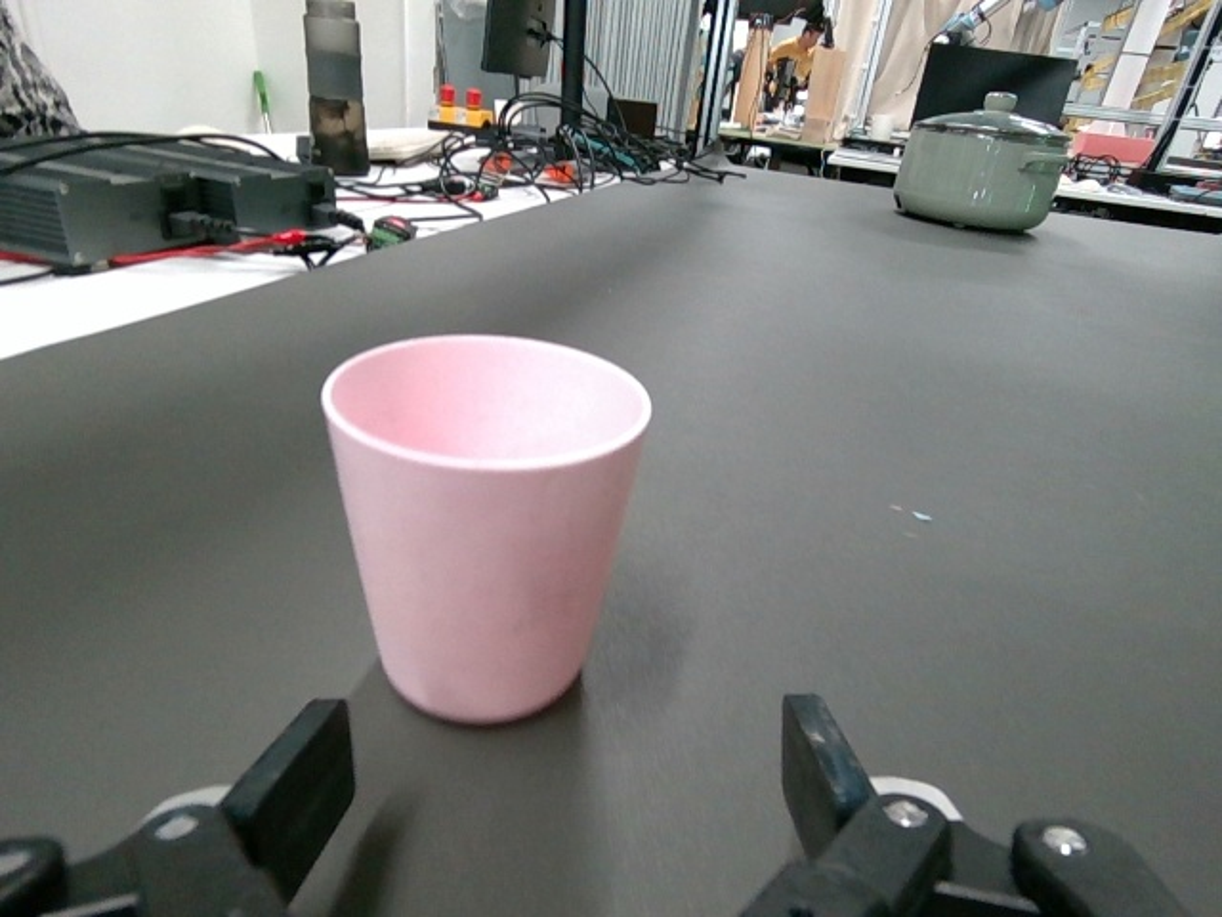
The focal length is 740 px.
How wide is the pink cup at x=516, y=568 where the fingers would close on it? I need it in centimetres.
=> It measures about 6.3 cm.
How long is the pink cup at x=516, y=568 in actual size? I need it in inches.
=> Estimated 3.9 in.
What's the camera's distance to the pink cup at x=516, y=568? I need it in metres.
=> Depth: 0.158 m.
